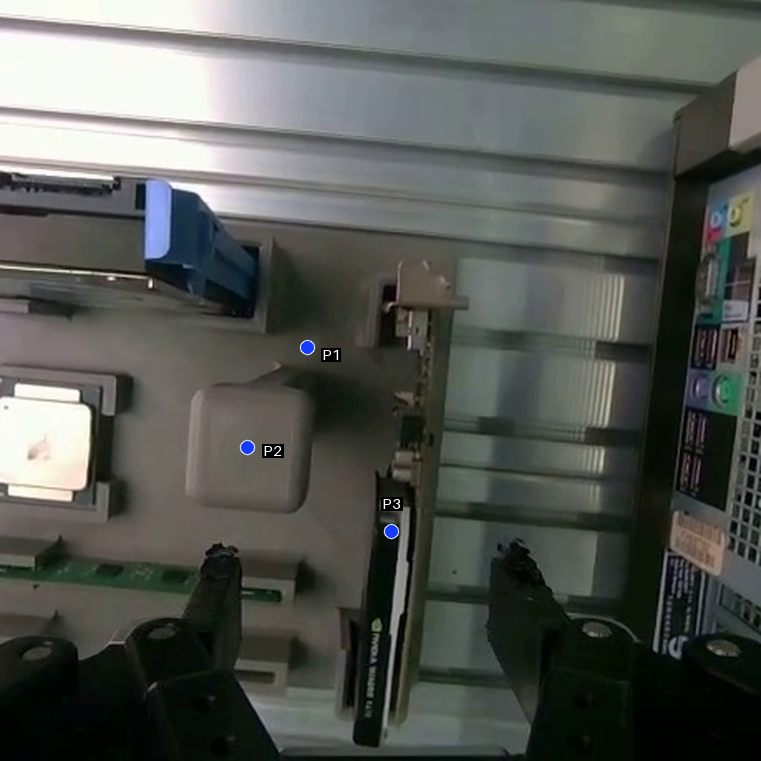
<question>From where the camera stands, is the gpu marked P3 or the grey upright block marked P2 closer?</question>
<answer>The grey upright block.</answer>
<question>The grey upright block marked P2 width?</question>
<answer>29 mm or so.</answer>
